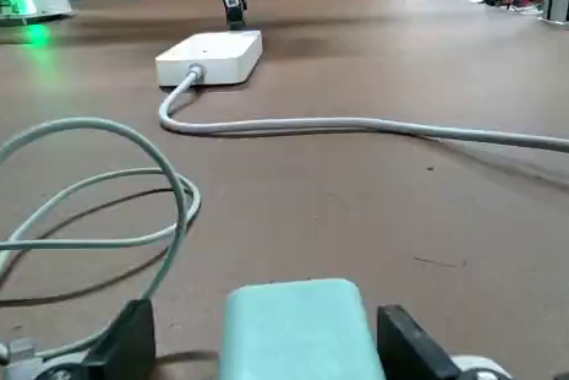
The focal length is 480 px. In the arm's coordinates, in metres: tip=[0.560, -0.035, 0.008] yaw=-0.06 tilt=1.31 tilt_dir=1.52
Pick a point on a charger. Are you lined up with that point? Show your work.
Charger: at (296, 376)
Where the gripper would land if lowered vertically: (273, 330)
Offset right in the picture ≈ 0.010 m
Offset up in the picture ≈ -0.043 m
Picture right, in the arm's axes = (cos(yaw), sin(yaw)) = (cos(-0.06), sin(-0.06)) = (0.998, -0.060)
Picture up, in the arm's axes = (-sin(yaw), cos(yaw)) = (0.060, 0.998)
Move = offset right · picture right + offset up · picture up = 0.010 · (0.998, -0.060) + (-0.043) · (0.060, 0.998) = (0.007, -0.044) m
New position = tip + move = (0.560, -0.035) + (0.007, -0.044) = (0.567, -0.079) m
Length of the move = √(0.007² + (-0.044)²) = 0.045 m
Lined up (within 0.02 m)? 0.045 ≥ 0.02, so no
